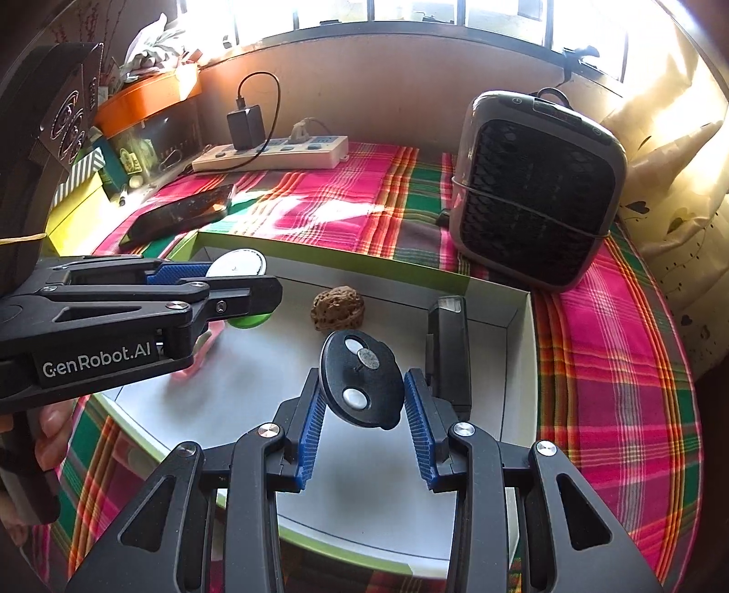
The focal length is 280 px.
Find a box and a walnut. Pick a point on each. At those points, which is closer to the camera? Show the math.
Box: at (365, 509), depth: about 10.5 cm
Walnut: at (337, 307), depth: about 14.7 cm
Compare the depths: 10.5 < 14.7
Closer: box
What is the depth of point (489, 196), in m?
0.15
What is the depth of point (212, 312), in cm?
9.6
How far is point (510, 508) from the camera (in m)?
0.09
